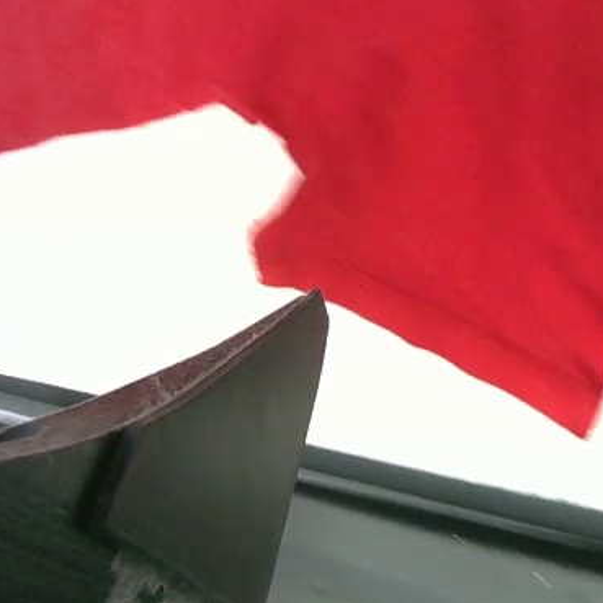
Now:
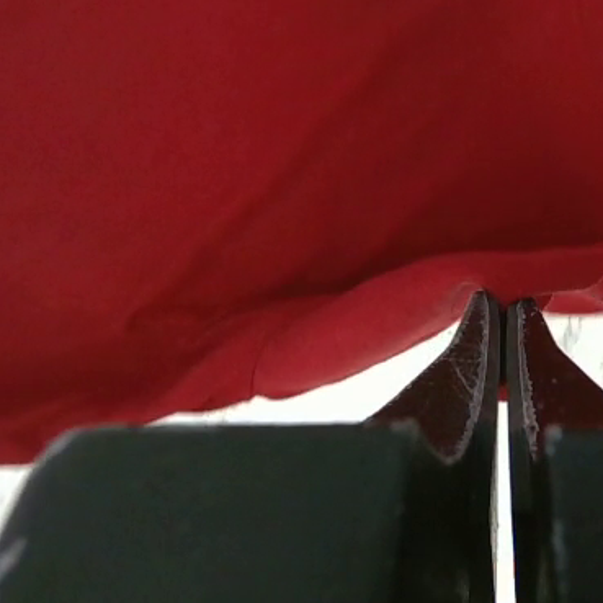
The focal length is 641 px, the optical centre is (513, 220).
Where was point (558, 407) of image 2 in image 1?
on the gripper
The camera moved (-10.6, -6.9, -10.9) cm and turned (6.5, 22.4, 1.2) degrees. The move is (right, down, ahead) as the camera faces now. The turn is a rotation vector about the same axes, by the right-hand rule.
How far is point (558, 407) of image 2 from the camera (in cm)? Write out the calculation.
Match in image 1: it moves with the camera, so can't triangulate
Estimated depth ≈ 8.3 cm
